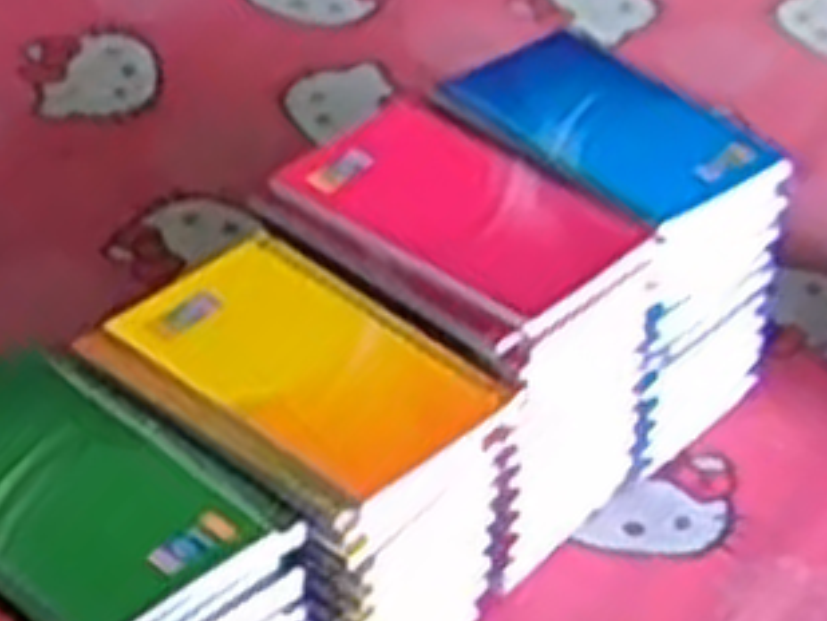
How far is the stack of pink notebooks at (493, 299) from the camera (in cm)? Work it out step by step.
Edges: (380, 107), (618, 490)
True size ≈ 18.7 cm
Apparent size = √((618 - 380)² + (490 - 107)²) = 451 px
Focal length ≈ 2060 px
Distance from the camera = focal length × true size / apparent size = 2060 × 18.7 / 451 = 85.4 cm
